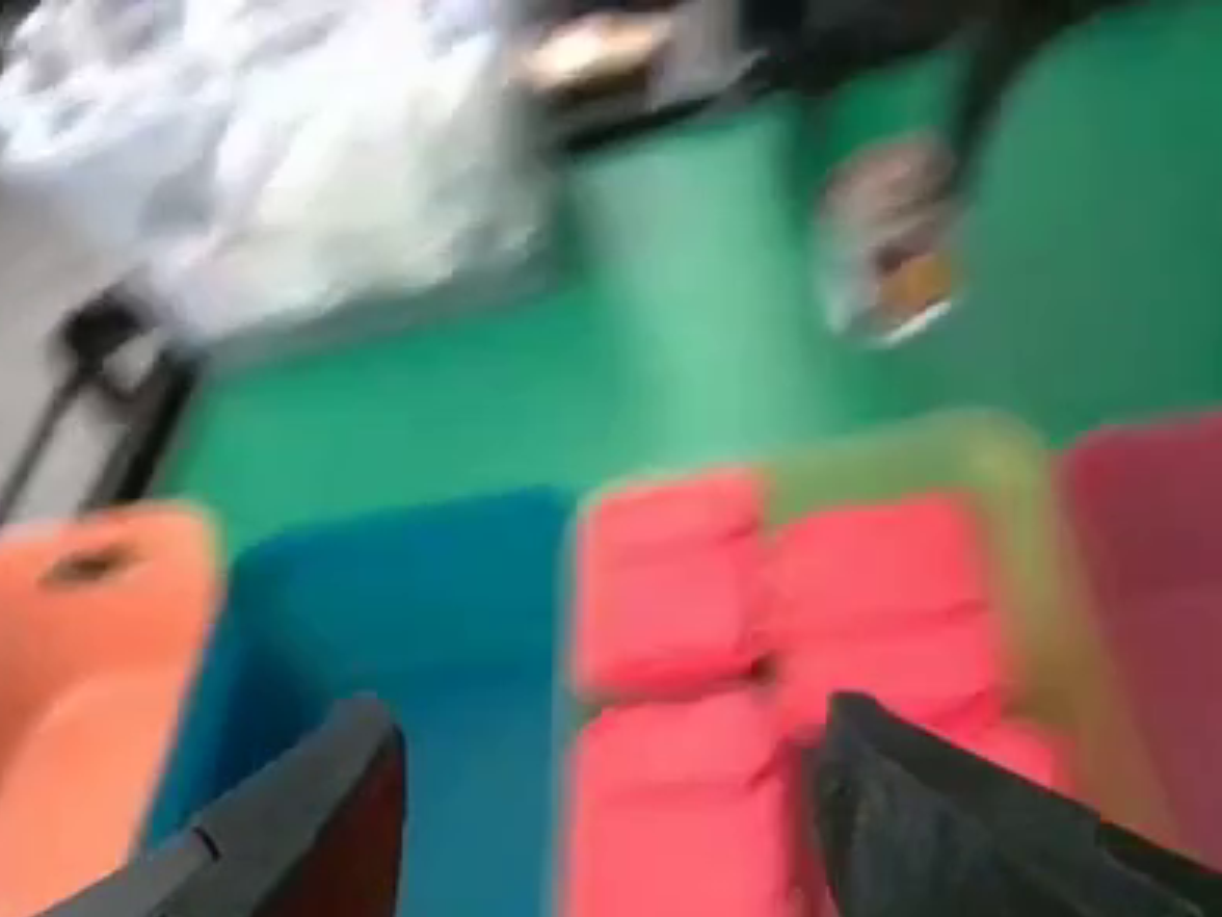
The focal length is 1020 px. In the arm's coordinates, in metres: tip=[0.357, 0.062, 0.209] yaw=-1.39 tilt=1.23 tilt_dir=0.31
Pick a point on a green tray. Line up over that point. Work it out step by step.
Green tray: at (971, 450)
Going straight down, the gripper lands: below the image
Error right in the image ≈ 0.085 m
Error up in the image ≈ 0.167 m
Image right, in the arm's axes = (cos(yaw), sin(yaw)) = (cos(-1.39), sin(-1.39)) = (0.180, -0.984)
Image up, in the arm's axes = (-sin(yaw), cos(yaw)) = (0.984, 0.180)
Move = error right * image right + error up * image up = 0.085 * (0.180, -0.984) + 0.167 * (0.984, 0.180) = (0.180, -0.054) m
New position = tip + move = (0.357, 0.062) + (0.180, -0.054) = (0.537, 0.008) m
Length of the move = sqrt(0.180^2 + (-0.054)^2) = 0.188 m
Lined up before moving (within 0.02 m)? 0.188 >= 0.02, so no
